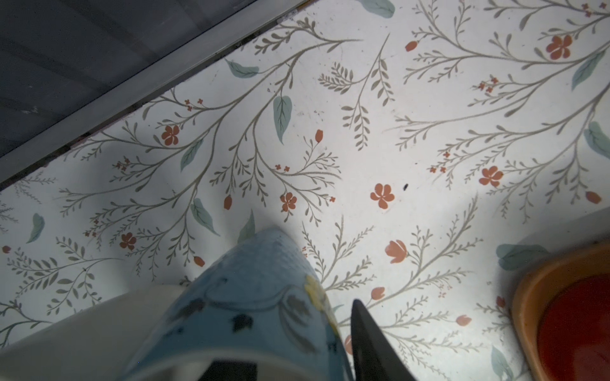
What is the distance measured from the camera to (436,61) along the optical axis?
6.01 inches

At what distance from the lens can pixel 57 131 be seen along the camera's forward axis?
0.206m

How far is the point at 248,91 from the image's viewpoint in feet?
0.552

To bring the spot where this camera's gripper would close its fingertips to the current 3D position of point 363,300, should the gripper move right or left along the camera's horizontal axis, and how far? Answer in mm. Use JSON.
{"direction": "right", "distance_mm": 45}

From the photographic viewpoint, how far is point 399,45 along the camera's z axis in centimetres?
15.5

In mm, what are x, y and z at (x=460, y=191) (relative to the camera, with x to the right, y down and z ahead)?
(111, 0, 153)

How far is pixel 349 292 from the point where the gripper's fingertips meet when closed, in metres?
0.080

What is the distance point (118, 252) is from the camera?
0.184 meters

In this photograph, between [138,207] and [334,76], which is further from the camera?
[138,207]

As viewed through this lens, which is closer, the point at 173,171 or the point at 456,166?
the point at 456,166

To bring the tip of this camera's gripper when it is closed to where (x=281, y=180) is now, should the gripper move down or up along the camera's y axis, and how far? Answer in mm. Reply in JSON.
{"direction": "up", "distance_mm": 58}

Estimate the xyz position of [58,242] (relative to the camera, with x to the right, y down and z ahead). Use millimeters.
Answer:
(-221, 43, 191)

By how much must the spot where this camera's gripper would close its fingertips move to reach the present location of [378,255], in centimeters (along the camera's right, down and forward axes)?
(5.5, -0.6, 6.6)

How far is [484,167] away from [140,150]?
0.267 m

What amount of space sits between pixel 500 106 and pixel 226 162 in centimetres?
20.3

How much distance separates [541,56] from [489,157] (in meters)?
0.071

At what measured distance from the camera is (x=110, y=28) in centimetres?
16.0

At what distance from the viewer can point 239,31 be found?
0.181 metres

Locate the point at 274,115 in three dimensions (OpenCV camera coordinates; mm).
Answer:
(-24, -55, 166)

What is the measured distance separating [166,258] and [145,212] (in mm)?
40

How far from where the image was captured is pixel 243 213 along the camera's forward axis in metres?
0.171

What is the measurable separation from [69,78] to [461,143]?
31.7cm

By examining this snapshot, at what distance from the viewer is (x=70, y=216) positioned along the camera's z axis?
189 millimetres

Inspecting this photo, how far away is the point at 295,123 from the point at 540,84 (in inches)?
6.69
